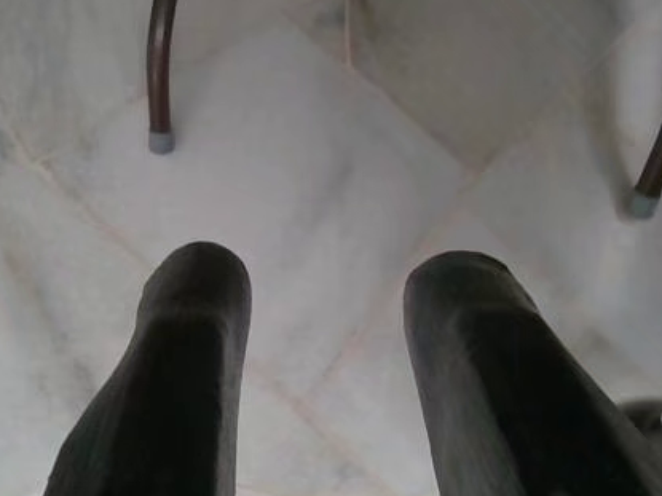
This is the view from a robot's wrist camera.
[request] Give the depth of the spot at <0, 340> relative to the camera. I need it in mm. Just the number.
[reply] 687
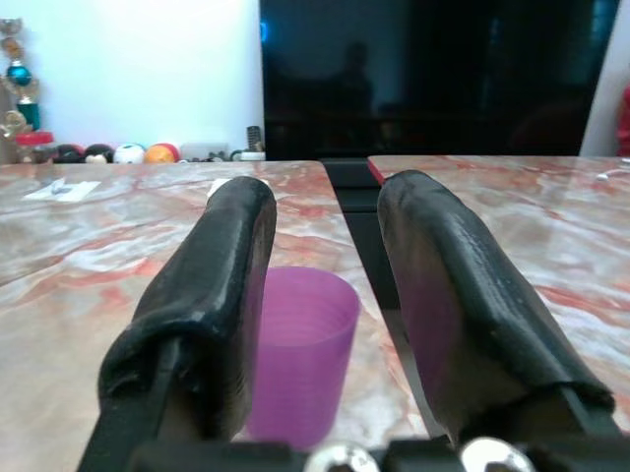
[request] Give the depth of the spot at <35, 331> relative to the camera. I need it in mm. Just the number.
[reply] 326
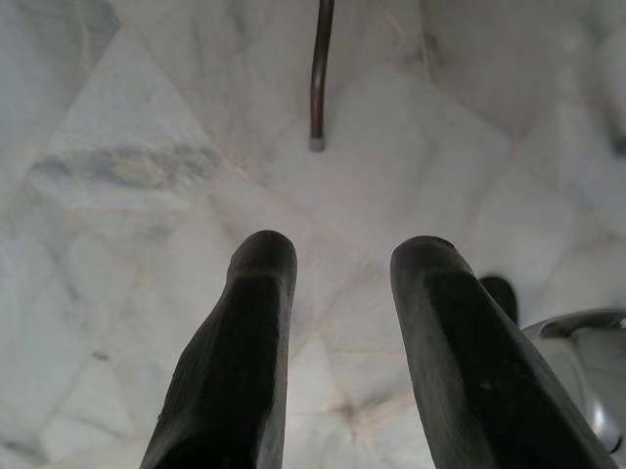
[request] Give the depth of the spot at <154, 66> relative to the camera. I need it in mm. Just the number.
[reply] 735
